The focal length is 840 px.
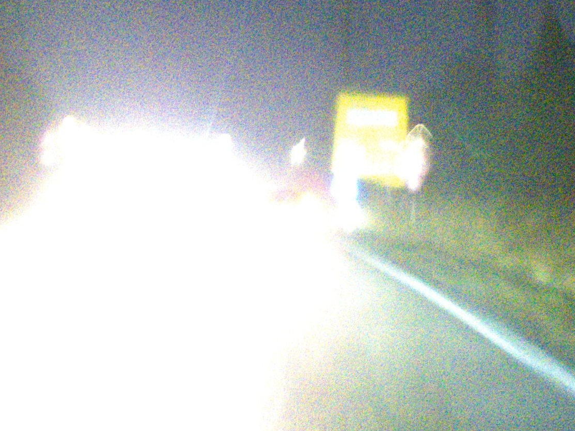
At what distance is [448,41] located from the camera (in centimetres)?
3973

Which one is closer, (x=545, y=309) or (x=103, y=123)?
(x=545, y=309)

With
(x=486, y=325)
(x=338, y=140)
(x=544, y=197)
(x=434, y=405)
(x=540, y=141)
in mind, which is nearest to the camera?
(x=434, y=405)

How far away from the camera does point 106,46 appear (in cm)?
3014

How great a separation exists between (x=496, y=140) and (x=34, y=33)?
17045 mm

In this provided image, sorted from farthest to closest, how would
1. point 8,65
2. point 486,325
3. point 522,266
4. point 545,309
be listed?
point 8,65, point 522,266, point 545,309, point 486,325

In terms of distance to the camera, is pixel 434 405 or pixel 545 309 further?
pixel 545 309

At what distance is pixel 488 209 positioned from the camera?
2680 cm

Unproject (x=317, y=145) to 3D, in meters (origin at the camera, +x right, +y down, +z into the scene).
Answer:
(1.44, -3.23, 40.63)

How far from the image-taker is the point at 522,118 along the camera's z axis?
1064 inches

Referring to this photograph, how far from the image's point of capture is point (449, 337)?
346 inches

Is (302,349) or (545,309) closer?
(302,349)

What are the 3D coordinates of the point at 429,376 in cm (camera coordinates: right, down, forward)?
(118, 129, 698)

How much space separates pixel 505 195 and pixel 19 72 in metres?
17.2

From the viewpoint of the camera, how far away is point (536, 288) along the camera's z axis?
1329cm

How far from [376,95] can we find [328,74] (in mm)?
2505

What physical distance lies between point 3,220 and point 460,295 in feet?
71.0

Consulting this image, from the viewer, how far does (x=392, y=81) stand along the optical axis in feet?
133

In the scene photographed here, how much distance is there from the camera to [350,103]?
40533 millimetres

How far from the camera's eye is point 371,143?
4066 centimetres

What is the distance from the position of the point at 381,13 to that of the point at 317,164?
7.58m

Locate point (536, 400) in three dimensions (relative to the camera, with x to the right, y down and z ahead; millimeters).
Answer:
(1855, 1311, 6182)

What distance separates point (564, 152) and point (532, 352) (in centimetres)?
1664
